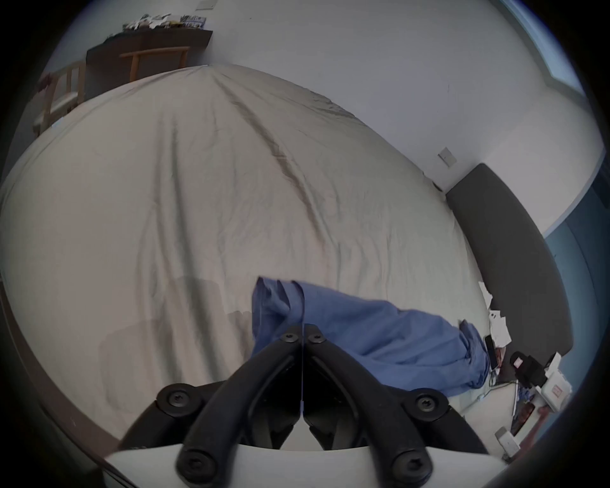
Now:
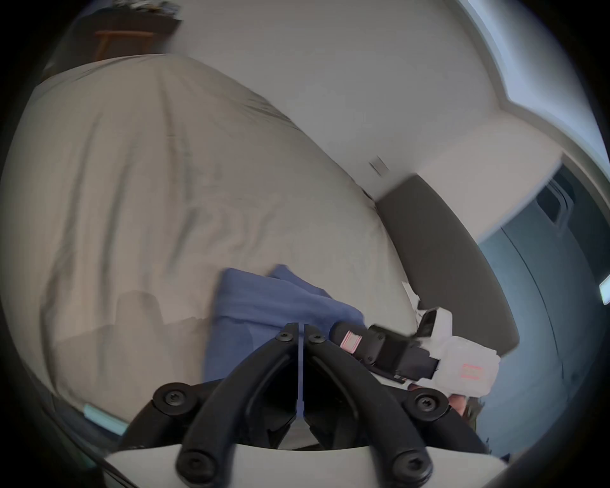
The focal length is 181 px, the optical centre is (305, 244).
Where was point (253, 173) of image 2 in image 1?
[361, 189]
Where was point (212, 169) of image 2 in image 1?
[330, 191]
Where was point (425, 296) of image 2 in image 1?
[498, 295]
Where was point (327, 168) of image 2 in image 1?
[402, 166]
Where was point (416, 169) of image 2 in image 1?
[482, 158]
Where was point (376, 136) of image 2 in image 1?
[441, 126]
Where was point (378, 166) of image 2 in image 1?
[447, 157]
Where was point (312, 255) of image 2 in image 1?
[424, 272]
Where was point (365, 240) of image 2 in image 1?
[450, 242]
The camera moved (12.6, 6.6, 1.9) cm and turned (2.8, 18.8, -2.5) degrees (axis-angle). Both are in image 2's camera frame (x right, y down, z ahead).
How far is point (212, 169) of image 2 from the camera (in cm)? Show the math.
In image 1: (330, 191)
Lens distortion: too large to triangulate
Depth by eye ≈ 30.7 cm
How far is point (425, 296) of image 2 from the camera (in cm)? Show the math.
In image 1: (498, 295)
Lens distortion: too large to triangulate
Depth by eye ≈ 87.6 cm
